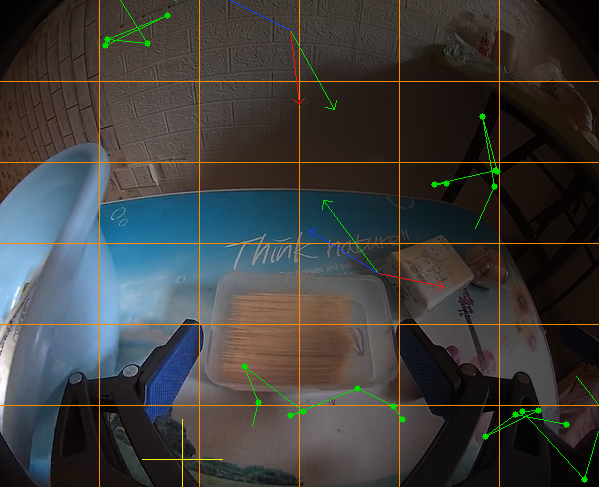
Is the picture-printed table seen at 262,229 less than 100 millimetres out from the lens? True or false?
false
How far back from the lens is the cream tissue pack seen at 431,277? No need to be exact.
137 millimetres
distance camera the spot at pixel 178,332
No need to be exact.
91 millimetres
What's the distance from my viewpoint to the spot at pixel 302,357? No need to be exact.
115 millimetres
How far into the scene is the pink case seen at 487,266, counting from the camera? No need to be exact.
147 millimetres
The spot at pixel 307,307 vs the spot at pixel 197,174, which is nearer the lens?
the spot at pixel 307,307
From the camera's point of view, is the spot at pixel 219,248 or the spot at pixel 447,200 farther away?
the spot at pixel 447,200
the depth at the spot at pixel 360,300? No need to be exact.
149 millimetres
